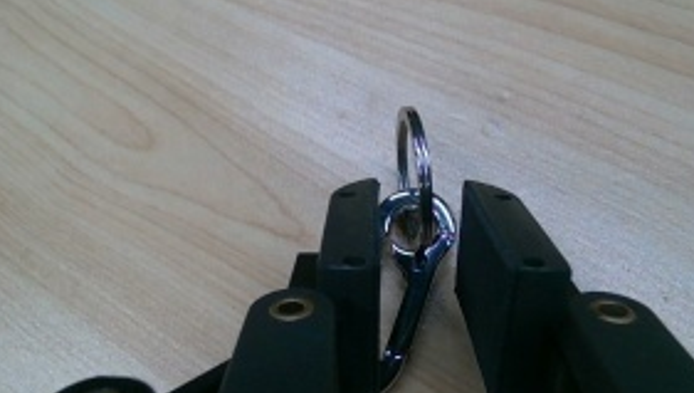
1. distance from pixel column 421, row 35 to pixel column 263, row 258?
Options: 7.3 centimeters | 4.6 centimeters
7.3 centimeters
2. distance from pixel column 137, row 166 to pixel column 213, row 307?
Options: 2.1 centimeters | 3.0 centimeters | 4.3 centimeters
4.3 centimeters
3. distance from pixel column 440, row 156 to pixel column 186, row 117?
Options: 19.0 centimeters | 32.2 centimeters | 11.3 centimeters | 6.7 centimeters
6.7 centimeters
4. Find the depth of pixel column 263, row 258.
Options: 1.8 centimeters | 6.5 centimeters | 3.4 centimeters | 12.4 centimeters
12.4 centimeters
